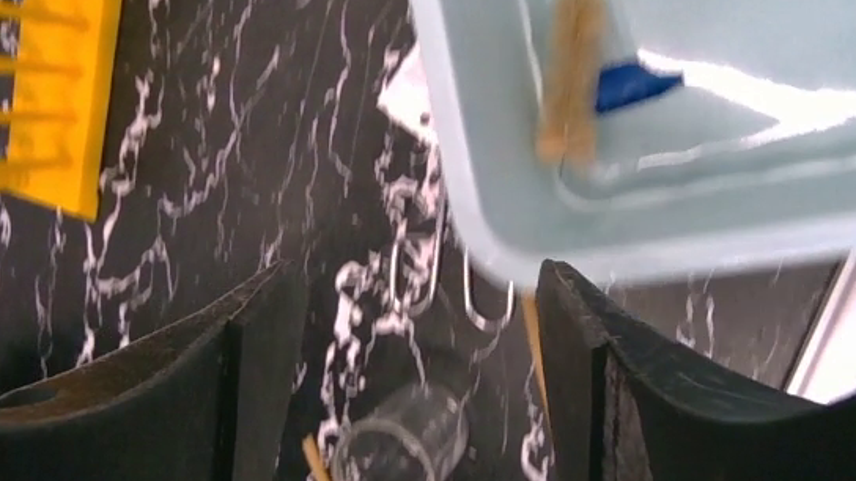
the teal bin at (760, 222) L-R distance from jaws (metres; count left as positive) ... -0.106
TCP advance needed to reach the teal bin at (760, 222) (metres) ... 0.048
